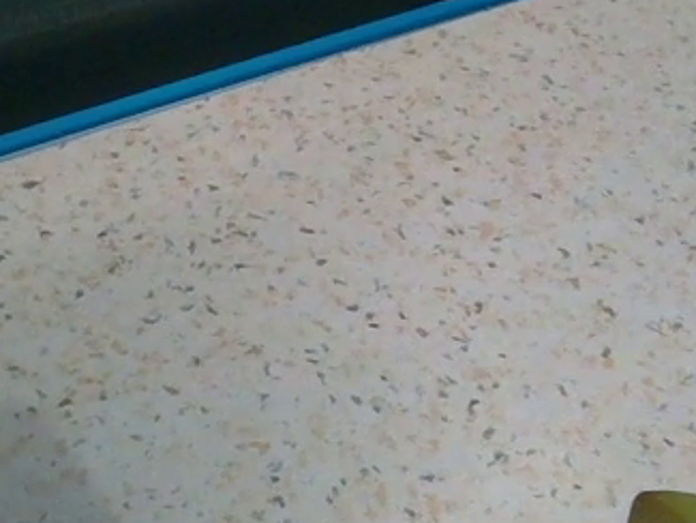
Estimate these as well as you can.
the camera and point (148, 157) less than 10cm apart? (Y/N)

N

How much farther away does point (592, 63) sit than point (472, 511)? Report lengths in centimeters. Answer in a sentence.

The difference in camera distance, point (592, 63) minus point (472, 511), is 10cm.

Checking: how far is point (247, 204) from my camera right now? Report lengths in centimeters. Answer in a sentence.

From the viewpoint of this photo, point (247, 204) is 23cm away.

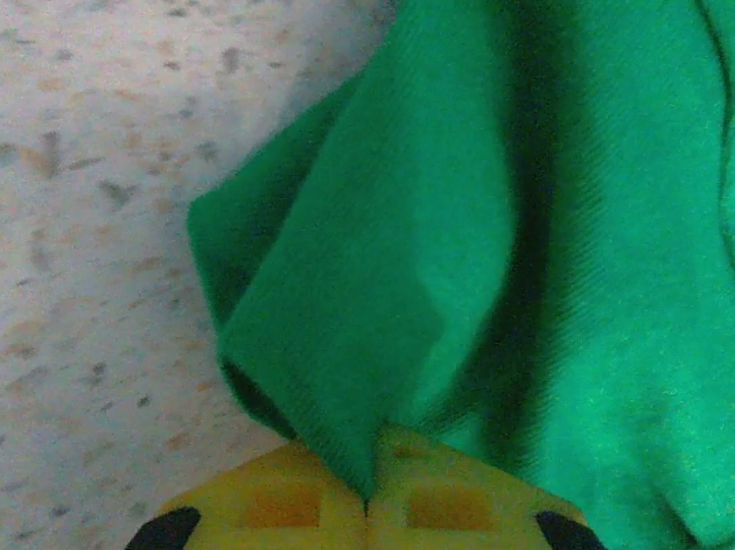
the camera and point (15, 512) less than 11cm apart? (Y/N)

Y

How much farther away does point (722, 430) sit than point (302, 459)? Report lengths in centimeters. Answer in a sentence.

The difference in camera distance, point (722, 430) minus point (302, 459), is 5cm.

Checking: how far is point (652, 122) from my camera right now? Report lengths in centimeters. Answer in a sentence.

From the viewpoint of this photo, point (652, 122) is 10cm away.

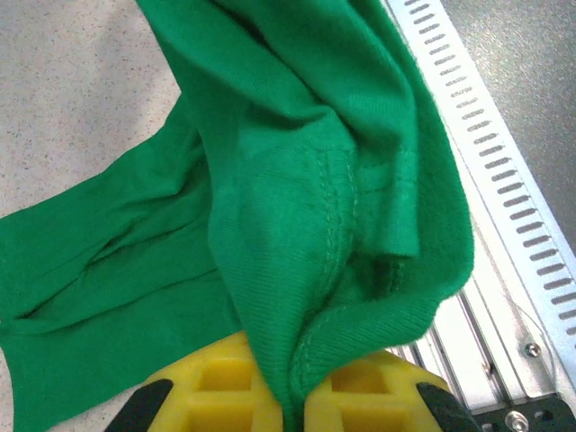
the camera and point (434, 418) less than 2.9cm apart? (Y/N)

N

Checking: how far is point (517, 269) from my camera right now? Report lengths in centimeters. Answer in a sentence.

From the viewpoint of this photo, point (517, 269) is 26cm away.

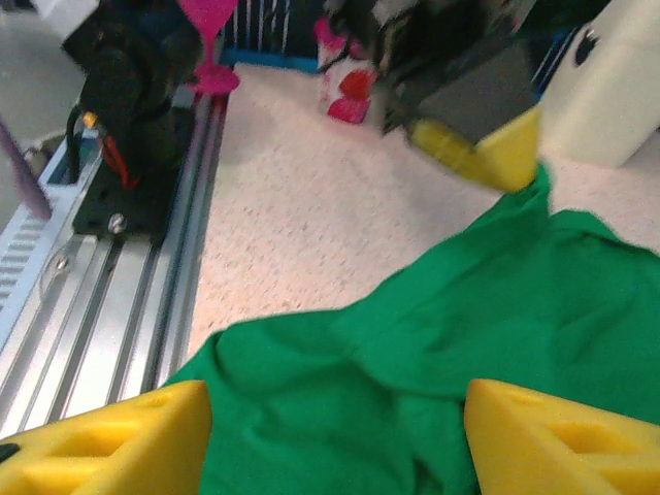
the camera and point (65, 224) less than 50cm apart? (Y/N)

Y

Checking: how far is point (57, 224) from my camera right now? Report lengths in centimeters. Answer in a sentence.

From the viewpoint of this photo, point (57, 224) is 33cm away.

